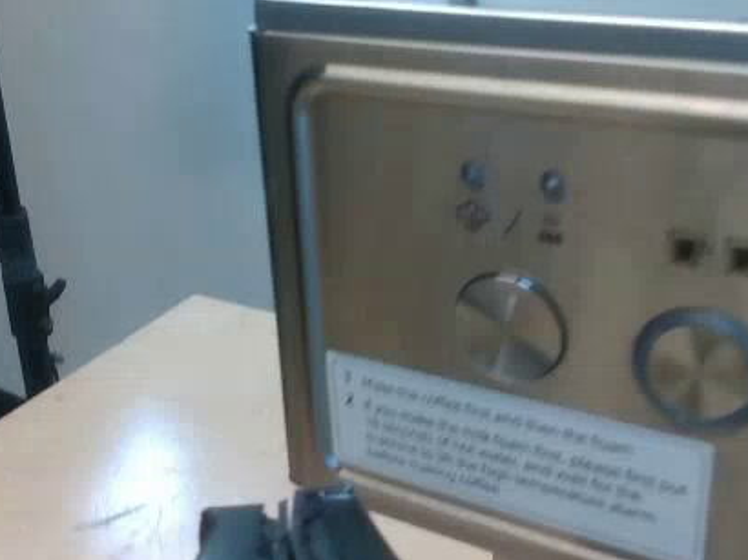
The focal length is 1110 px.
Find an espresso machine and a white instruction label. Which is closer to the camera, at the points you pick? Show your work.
Espresso machine: pixel (555, 119), depth: about 16.1 cm
White instruction label: pixel (617, 484), depth: about 18.1 cm
Depths: 16.1 < 18.1
Answer: espresso machine
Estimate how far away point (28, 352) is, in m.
1.29
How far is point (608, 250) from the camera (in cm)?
16.5
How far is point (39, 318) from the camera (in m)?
1.27
